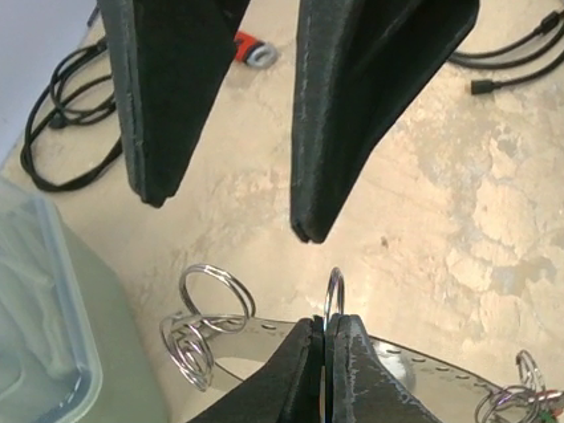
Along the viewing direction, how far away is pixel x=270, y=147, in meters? Its depth is about 0.580 meters.
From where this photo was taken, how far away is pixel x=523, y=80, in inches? Roughly 19.5 inches.
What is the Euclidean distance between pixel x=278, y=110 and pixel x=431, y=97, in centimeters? Just about 16.4 centimeters.
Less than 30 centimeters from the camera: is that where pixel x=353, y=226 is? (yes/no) No.
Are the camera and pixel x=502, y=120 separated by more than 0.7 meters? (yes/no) No.
